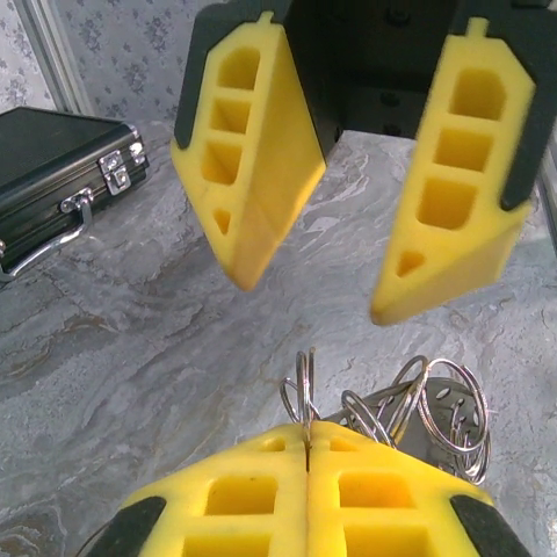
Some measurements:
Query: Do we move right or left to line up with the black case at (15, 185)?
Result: left
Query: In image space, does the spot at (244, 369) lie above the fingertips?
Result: yes
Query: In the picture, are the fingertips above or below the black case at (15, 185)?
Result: below
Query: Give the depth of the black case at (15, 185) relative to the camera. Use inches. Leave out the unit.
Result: 15.2
